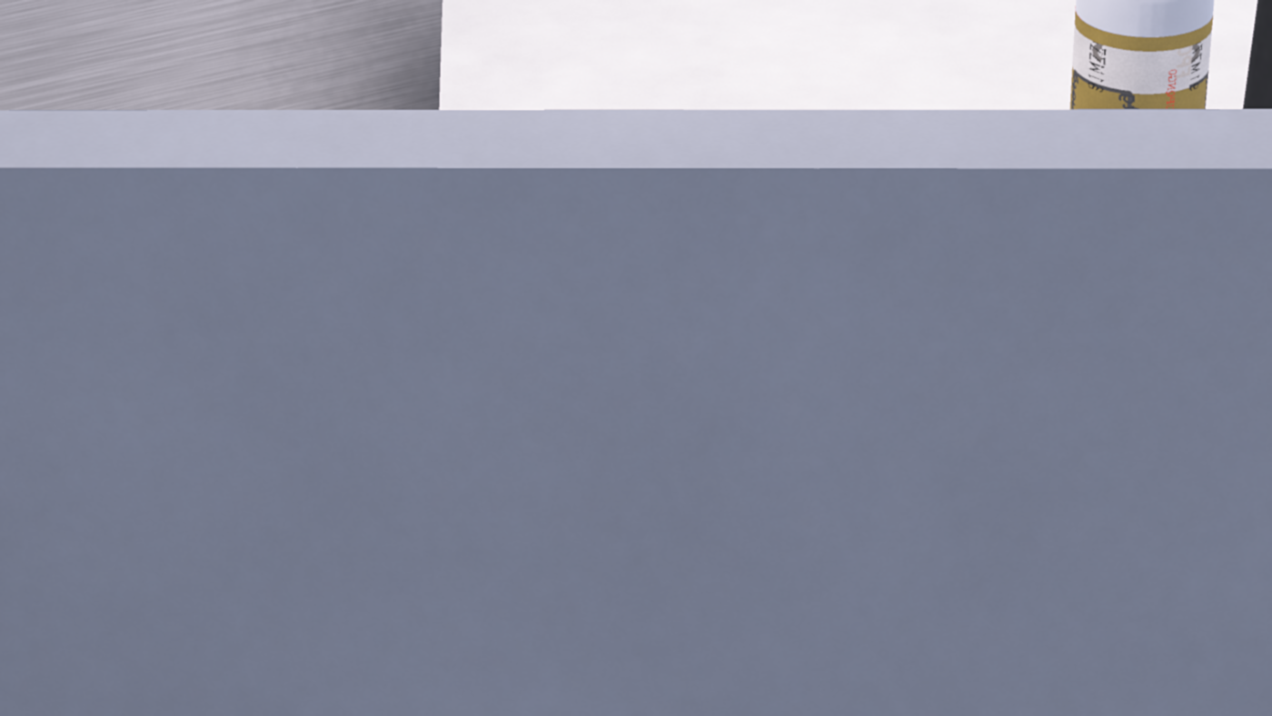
more distant: the point at x=28, y=679 or the point at x=377, y=47: the point at x=377, y=47
the point at x=134, y=68 observed depth: 31.1 in
farther from camera (the point at x=745, y=23 vs the point at x=472, y=243): the point at x=745, y=23
